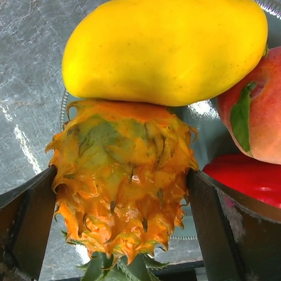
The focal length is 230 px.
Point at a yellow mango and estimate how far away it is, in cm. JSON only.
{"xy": [165, 49], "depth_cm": 11.4}
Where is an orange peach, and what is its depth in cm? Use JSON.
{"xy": [273, 106], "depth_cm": 11.8}
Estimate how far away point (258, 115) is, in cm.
12.3
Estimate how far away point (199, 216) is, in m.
0.124
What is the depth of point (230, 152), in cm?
20.1
